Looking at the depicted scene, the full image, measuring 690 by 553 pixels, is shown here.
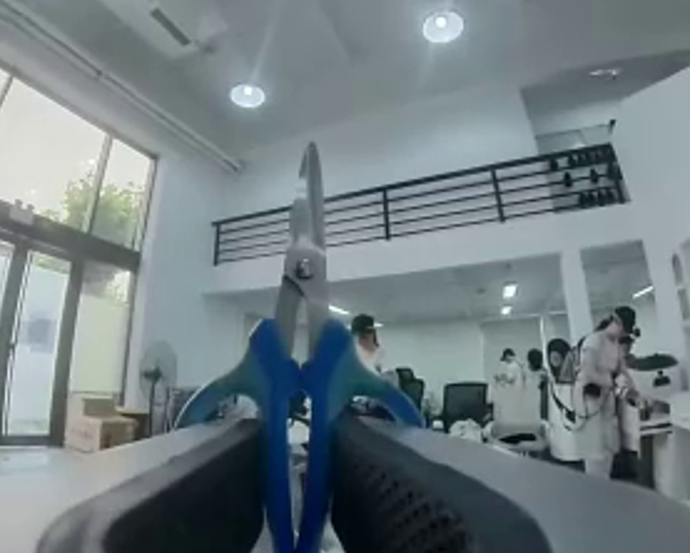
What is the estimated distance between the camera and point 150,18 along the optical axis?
3.636m

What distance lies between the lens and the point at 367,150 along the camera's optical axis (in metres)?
5.535

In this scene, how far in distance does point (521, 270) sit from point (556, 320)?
11.247 feet

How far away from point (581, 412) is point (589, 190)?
2997 mm

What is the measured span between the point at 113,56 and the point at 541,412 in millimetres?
6827

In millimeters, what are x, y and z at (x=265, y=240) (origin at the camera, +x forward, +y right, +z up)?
(5847, -1263, 566)

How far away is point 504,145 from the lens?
4.752 meters

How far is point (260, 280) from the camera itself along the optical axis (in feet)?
18.449

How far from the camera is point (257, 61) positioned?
5.292 m

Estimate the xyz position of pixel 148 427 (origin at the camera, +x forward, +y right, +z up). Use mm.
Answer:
(4203, -2394, -1930)

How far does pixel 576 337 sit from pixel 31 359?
6.217 metres

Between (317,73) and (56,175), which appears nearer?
(56,175)

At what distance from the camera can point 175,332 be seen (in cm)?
526.6

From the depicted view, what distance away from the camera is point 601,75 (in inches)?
184.26

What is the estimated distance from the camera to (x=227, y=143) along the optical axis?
247.07 inches

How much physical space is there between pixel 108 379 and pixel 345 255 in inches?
143.86

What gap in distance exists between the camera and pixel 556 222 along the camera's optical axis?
420.3 cm

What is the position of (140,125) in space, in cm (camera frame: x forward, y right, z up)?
(492.8, -309.7, 226.3)

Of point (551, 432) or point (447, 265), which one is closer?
point (551, 432)

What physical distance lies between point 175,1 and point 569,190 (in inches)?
216.29
